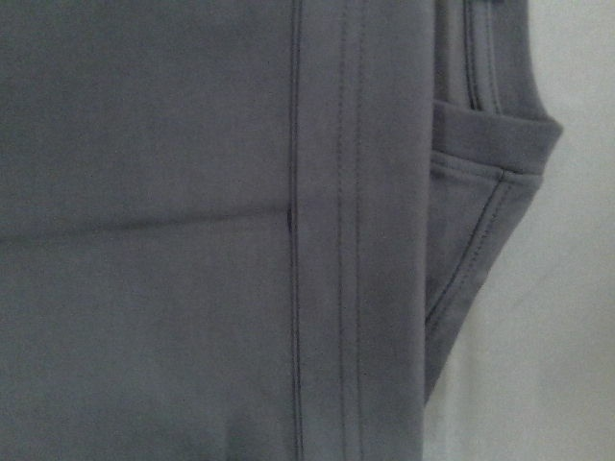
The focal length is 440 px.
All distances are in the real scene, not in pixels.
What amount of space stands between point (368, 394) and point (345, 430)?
0.015 meters

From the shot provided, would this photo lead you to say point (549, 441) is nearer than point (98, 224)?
No

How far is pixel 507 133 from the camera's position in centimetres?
15.0

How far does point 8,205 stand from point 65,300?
0.113 ft

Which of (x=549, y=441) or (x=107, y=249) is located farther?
(x=549, y=441)

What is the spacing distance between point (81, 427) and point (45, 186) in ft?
0.263

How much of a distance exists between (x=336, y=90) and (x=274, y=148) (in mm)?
28

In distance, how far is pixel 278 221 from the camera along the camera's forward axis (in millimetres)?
148

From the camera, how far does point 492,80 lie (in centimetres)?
15.0

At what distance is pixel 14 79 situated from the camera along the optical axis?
136 mm

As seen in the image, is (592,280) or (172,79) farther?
(592,280)

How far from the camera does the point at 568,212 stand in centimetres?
16.0

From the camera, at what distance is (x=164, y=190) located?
0.468ft

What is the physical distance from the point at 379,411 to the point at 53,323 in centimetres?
11.3

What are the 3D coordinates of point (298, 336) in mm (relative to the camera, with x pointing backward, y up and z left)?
(-151, -37, 4)

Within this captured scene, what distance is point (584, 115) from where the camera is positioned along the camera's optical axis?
158mm

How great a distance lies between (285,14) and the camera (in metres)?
0.142

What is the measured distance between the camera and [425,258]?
0.152 m

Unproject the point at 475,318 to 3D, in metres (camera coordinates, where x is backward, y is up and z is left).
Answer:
(-0.160, -0.032, -0.060)

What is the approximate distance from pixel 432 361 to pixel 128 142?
0.127 meters

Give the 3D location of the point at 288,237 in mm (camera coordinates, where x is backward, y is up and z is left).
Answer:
(-148, -3, 7)
